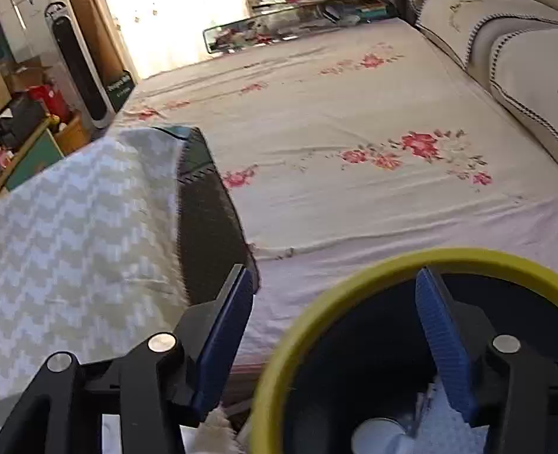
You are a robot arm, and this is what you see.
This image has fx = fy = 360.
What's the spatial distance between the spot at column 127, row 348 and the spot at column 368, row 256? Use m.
0.694
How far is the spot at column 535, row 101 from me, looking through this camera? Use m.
0.803
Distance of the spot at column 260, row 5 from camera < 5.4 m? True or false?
True.
